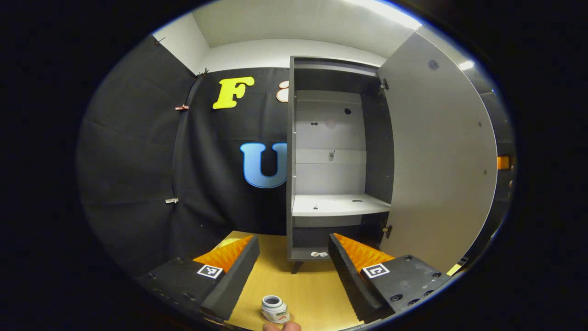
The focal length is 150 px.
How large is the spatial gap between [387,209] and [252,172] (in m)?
0.673

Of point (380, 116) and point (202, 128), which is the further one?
point (202, 128)

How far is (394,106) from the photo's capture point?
1.169 ft

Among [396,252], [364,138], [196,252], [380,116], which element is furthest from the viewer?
[196,252]

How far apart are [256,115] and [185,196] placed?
0.727m

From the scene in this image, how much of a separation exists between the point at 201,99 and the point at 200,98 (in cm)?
1.5

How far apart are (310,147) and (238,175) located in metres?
0.441

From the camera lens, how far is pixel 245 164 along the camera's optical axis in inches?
31.06

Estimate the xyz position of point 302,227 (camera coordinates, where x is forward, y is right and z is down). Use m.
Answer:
(0.633, 0.047, 0.317)

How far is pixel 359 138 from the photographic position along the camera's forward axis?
640 mm

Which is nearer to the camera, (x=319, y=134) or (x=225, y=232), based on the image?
(x=319, y=134)

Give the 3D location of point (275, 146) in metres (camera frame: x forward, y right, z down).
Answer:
(0.793, -0.090, -0.127)

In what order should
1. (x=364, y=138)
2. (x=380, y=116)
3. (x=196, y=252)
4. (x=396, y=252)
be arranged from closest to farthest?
1. (x=396, y=252)
2. (x=380, y=116)
3. (x=364, y=138)
4. (x=196, y=252)

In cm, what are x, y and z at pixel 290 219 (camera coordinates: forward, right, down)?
(38.8, -0.6, 16.6)

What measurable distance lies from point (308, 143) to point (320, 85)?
0.318 metres

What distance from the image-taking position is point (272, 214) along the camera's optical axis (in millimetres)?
798

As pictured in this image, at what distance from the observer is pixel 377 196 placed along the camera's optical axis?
1.651 feet

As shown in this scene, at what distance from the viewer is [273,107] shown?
32.39 inches

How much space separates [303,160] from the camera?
0.640 meters

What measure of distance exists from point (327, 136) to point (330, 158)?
0.118 meters

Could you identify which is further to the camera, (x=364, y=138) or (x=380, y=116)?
(x=364, y=138)

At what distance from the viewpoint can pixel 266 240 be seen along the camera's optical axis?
70.9cm

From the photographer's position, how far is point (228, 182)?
79.0 centimetres
